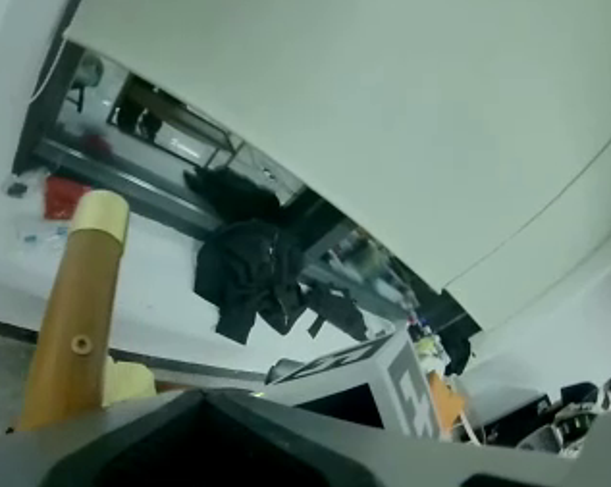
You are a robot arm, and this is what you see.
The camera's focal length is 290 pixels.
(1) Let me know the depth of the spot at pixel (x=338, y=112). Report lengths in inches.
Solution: Approx. 25.1 inches.
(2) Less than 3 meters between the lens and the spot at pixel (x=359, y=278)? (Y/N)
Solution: Y.
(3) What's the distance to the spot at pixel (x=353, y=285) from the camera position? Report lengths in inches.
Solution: Approx. 61.9 inches.
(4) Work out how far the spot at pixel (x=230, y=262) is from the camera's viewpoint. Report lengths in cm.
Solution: Approx. 77.2 centimeters.
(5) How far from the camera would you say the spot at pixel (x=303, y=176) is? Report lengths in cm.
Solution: Approx. 72.5 centimeters.
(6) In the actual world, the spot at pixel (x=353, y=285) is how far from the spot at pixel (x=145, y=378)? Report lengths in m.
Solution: Approx. 1.448 meters.
